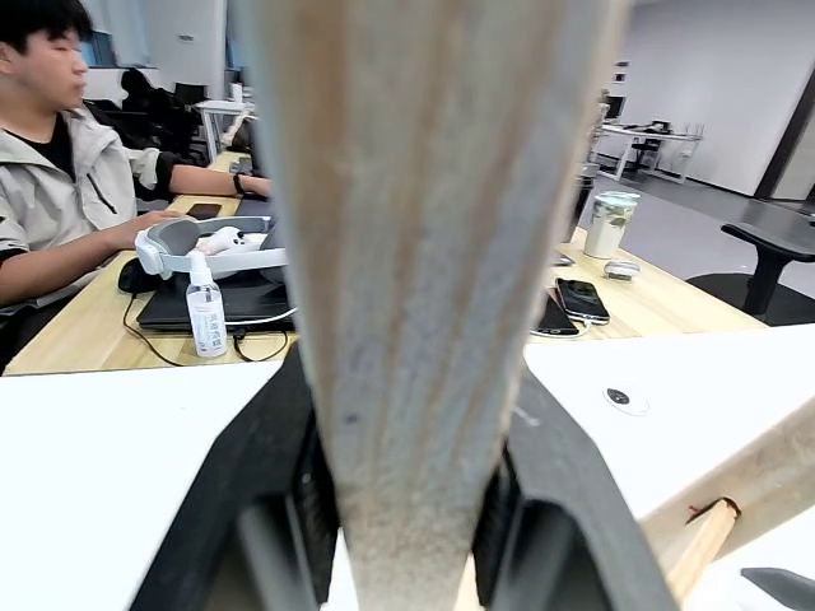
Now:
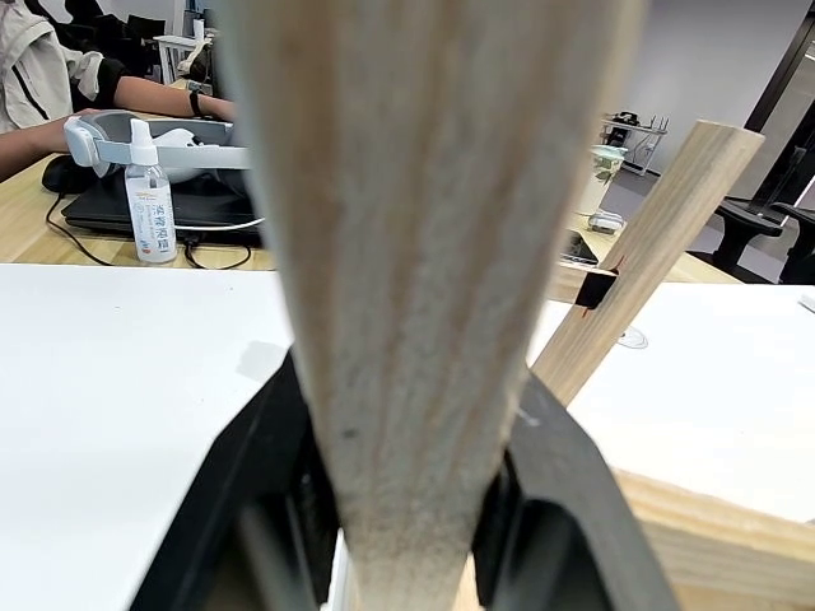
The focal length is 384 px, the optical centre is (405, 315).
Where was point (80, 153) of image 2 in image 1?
[149, 264]
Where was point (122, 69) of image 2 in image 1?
[175, 159]
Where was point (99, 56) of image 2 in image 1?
[156, 152]
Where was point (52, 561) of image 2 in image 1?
out of view
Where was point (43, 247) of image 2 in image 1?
[122, 351]
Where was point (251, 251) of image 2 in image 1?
[288, 336]
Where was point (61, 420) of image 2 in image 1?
[147, 515]
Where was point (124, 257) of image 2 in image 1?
[186, 354]
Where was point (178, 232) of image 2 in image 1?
[228, 327]
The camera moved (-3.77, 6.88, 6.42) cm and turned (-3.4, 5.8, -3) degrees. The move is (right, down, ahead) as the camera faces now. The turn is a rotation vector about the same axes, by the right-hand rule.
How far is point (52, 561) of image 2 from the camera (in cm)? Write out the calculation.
In image 1: out of view, so can't triangulate
Estimated depth ≈ 17.9 cm
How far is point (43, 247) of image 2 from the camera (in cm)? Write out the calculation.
In image 1: (122, 351)
Lens distortion: small
With the camera's turn undone = (122, 351) rotated by (3.4, -5.8, 3) degrees = (57, 313)
Disparity in y = 313 − 247 = 66 px
Pixels from centre = 313 − 315 = -2 px
Depth = (focal length × move down − pixels from centre × move ahead) / disparity = (384 × 6.88 − (-2) × 6.42) / 66 = (2641.92 − (-12.84)) / 66 = 2654.76 / 66 = 40.2 cm
